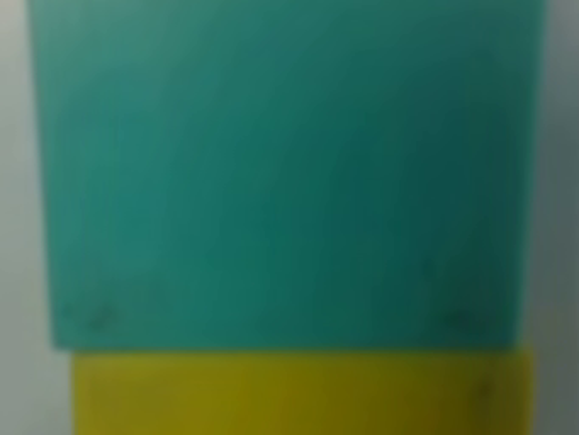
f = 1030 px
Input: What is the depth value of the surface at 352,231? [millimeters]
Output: Maybe 92 mm.
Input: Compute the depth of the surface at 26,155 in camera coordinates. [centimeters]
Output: Around 12.1 cm.
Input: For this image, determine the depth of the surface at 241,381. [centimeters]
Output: It's roughly 9.0 cm from the lens.
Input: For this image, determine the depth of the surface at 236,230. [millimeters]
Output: About 91 mm from the camera.
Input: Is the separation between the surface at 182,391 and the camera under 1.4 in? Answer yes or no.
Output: no
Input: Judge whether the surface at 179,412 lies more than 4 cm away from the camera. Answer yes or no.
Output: yes
